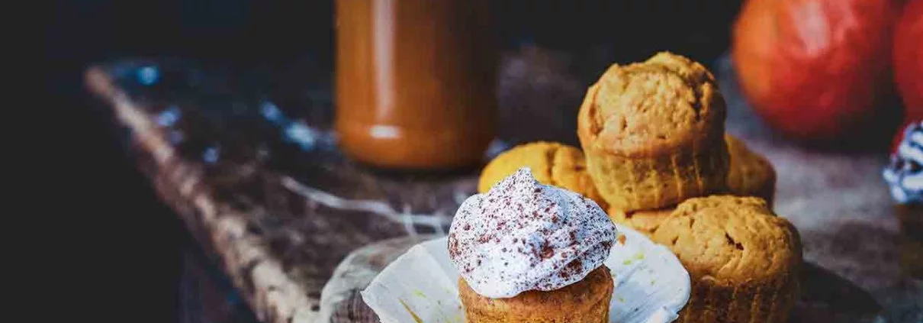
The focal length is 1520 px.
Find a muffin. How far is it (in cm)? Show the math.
Pixel: (654, 134)
Edge pixels: (636, 209), (673, 54)
Apparent size = sqrt((673 - 636)^2 + (209 - 54)^2) = 159 px
Actual size ≈ 6.8 cm
Distance from the camera = focal length * actual size / apparent size = 1520 * 6.8 / 159 = 65.0 cm
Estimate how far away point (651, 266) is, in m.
0.626
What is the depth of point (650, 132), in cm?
64.4
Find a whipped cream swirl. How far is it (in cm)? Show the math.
Pixel: (528, 237)
Edge pixels: (448, 244), (615, 230)
Apparent size = sqrt((615 - 448)^2 + (244 - 230)^2) = 168 px
Actual size ≈ 6.4 cm
Distance from the camera = focal length * actual size / apparent size = 1520 * 6.4 / 168 = 57.9 cm
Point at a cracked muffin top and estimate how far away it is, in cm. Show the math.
Pixel: (731, 238)
Edge pixels: (657, 227), (799, 249)
Apparent size = sqrt((799 - 657)^2 + (249 - 227)^2) = 144 px
Actual size ≈ 6.0 cm
Distance from the camera = focal length * actual size / apparent size = 1520 * 6.0 / 144 = 63.3 cm
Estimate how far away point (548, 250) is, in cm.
57.8
